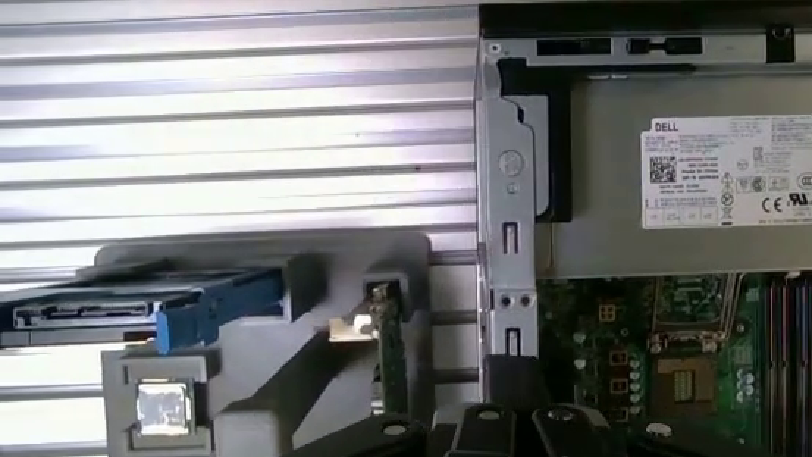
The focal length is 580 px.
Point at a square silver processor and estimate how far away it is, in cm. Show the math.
Position in the image: (165, 400)
Opposite edges: (137, 407), (193, 407)
Apparent span = 193 - 137 = 56 px
True span ≈ 3.5 cm
Depth = focal length × true span / apparent span = 580 × 3.5 / 56 = 36.2 cm
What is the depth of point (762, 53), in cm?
21.2
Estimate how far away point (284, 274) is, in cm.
33.9
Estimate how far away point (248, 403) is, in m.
0.250
